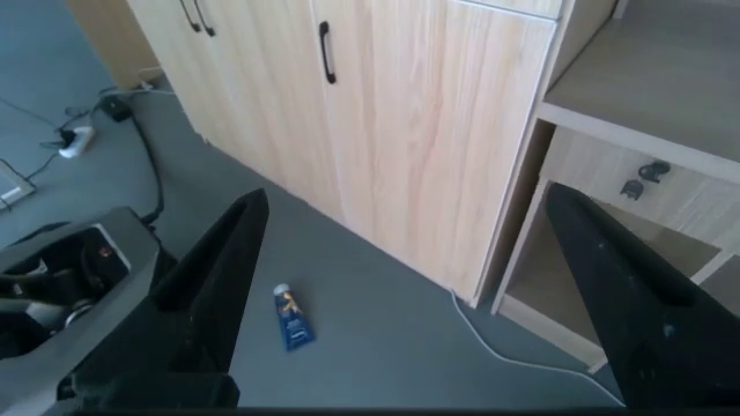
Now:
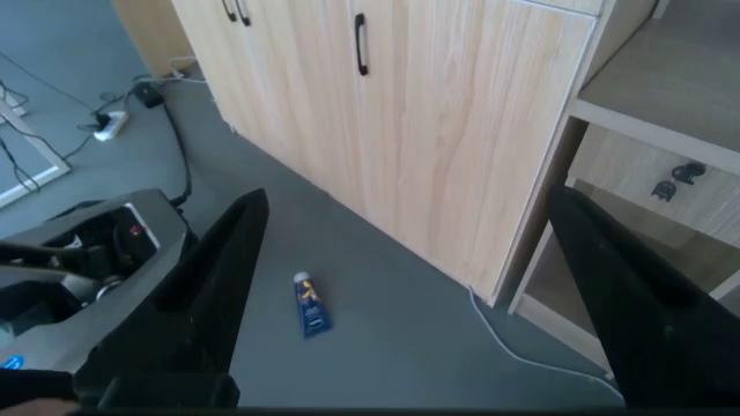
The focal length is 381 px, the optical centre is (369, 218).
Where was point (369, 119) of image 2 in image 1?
[340, 127]
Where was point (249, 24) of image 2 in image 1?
[213, 35]
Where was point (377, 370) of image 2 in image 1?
[362, 380]
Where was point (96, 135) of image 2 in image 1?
[61, 153]
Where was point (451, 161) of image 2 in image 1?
[424, 166]
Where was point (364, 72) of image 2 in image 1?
[332, 80]
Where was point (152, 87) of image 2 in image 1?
[119, 100]
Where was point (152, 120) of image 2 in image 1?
[120, 135]
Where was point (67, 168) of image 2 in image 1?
[31, 188]
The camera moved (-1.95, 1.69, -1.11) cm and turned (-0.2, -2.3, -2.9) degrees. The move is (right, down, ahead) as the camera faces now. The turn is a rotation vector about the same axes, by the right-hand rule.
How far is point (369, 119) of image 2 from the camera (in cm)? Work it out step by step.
In image 1: (340, 127)
Lens distortion: small
With the camera's turn undone = (340, 127) rotated by (0.2, 2.3, 2.9) degrees = (360, 125)
Shift in x = 360 - 369 = -9 px, too small to triangulate
Estimated depth ~ 89.0 cm
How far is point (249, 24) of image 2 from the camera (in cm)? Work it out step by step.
In image 1: (213, 35)
Lens distortion: small
With the camera's turn undone = (213, 35) rotated by (0.2, 2.3, 2.9) degrees = (240, 29)
Shift in x = 240 - 249 = -9 px, too small to triangulate
Estimated depth ~ 96.7 cm
